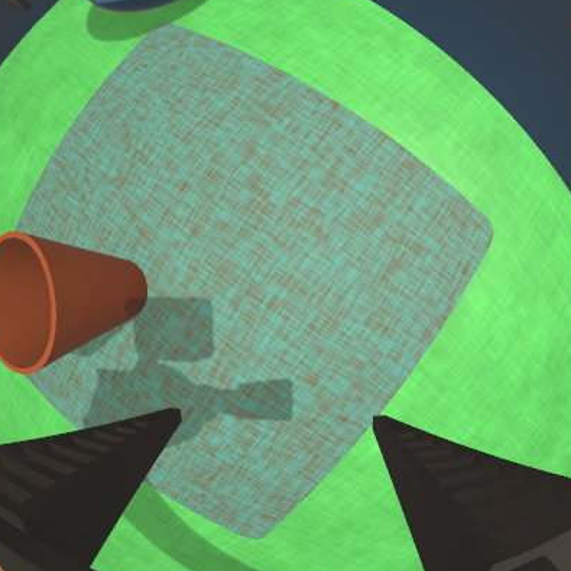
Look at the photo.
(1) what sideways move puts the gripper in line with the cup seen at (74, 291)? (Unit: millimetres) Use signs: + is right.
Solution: -95
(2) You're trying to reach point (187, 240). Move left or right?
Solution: left
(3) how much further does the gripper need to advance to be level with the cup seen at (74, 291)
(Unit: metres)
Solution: 0.007
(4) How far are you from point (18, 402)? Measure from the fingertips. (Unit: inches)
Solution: 12.8
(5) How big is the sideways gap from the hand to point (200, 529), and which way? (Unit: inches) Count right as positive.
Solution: -3.7
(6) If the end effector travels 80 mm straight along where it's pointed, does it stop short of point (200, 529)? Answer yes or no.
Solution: yes
